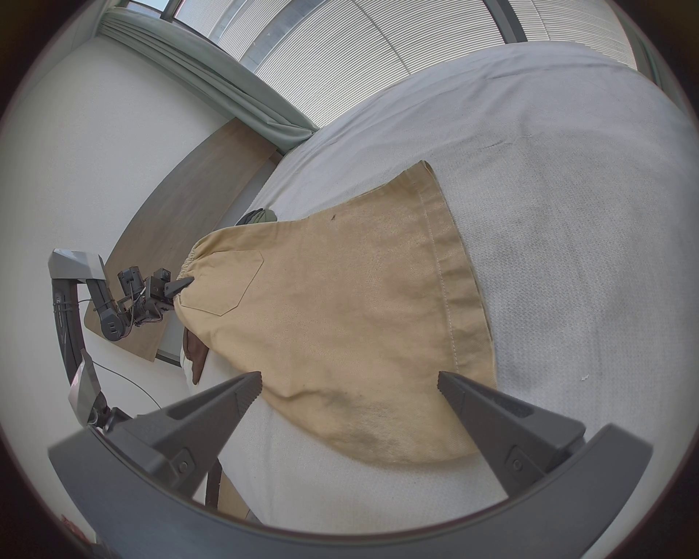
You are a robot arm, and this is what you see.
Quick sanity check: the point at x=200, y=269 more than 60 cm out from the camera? Nope.
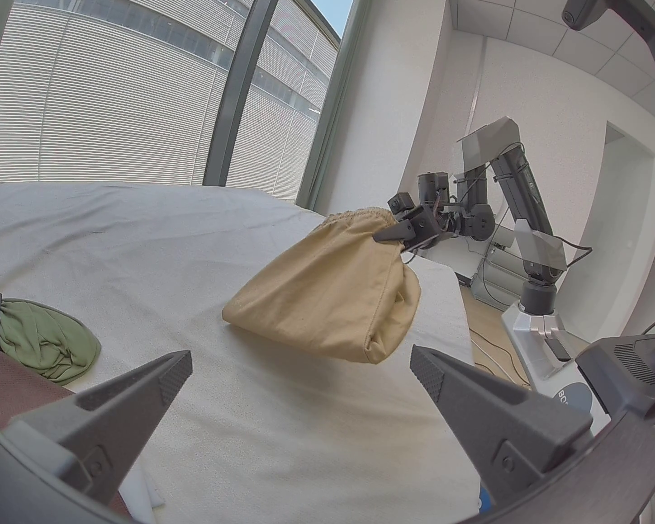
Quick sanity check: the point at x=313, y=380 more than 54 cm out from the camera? Nope.
